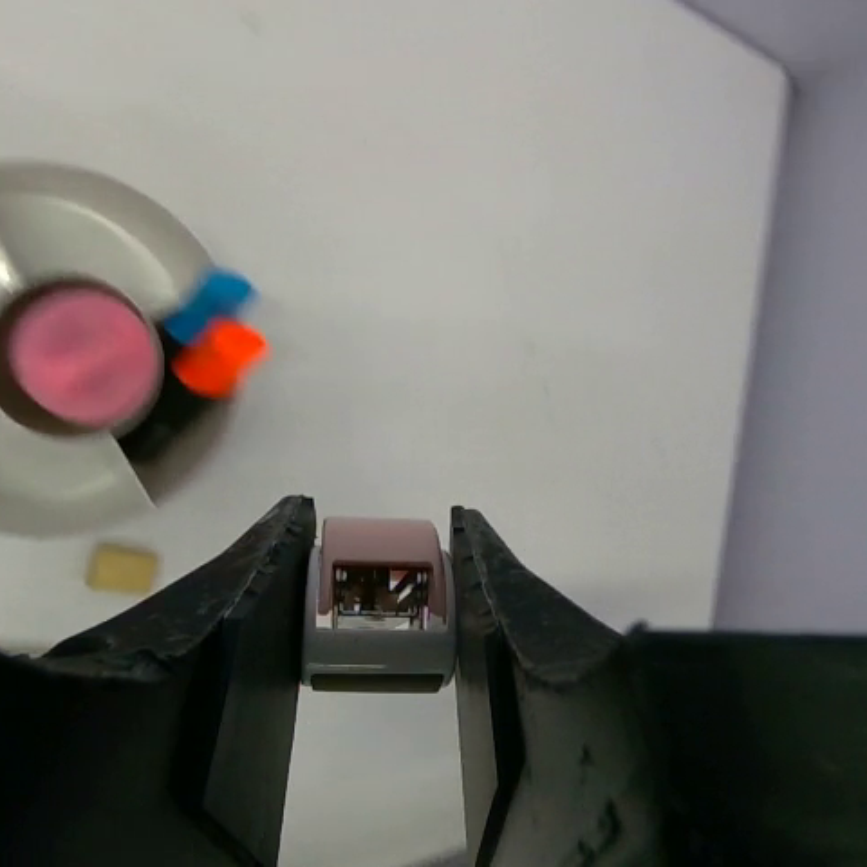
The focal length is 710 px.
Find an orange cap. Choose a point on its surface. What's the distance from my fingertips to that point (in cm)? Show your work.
Where the fingertips would meet: at (381, 519), depth ≈ 14.9 cm
Orange cap: at (212, 369), depth ≈ 30.1 cm
Ahead = object depth - fingertip depth = 30.1 - 14.9 = 15.2 cm
Right of the fingertips ≈ -7.8 cm
Down from the fingertips ≈ -4.7 cm
Straight-line distance = √(ahead² + right² + down²) = √(15.2² + (-7.8)² + (-4.7)²) = 17.7 cm
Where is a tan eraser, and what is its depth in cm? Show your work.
Location: (118, 569)
Edges: (88, 564), (156, 574)
Size in pixels = √((156 - 88)² + (574 - 564)²) = 69 px
Physical size ≈ 3.5 cm
Depth = focal length · physical size / size in pixels = 710 · 3.5 / 69 = 36.0 cm
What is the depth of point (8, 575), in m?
0.358
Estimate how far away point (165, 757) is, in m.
0.064
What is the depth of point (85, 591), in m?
0.379
